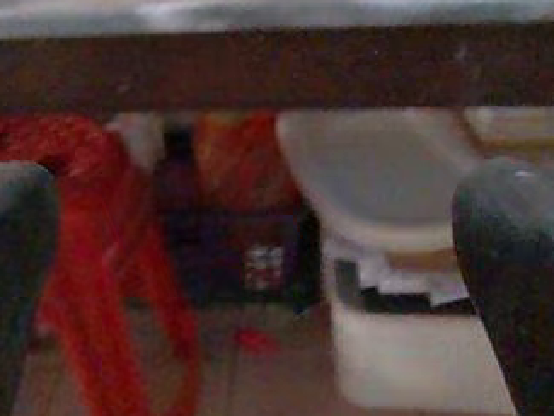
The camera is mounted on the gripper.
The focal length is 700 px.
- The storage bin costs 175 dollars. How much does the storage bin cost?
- 175 dollars
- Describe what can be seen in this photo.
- A blurry view looks under a dark horizontal edge, with a dark gripper finger on each side. On the left is a red stool-like object with legs, and on the right is a whitish container with a lid resting at an angle and pale, paper-like things inside. Between them, a dark box-like object with light markings sits on a tiled floor.
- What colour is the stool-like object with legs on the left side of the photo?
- Red
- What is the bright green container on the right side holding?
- The container on the right is whitish, not green, and it holds pale, paper-like things.
- In this picture, how far from the camera is the spot at pixel (408, 323)?
- It's about 35.5 in away.
- how far point (70, 282) from the spot at pixel (408, 323)
- The distance is about 17.1 in.
- Find out if point (500, 242) is farther than 1 in from the camera
Yes or no?
- yes
- Where along the depth axis is point (70, 282), counting from the camera?
- It's about 26.9 in away.
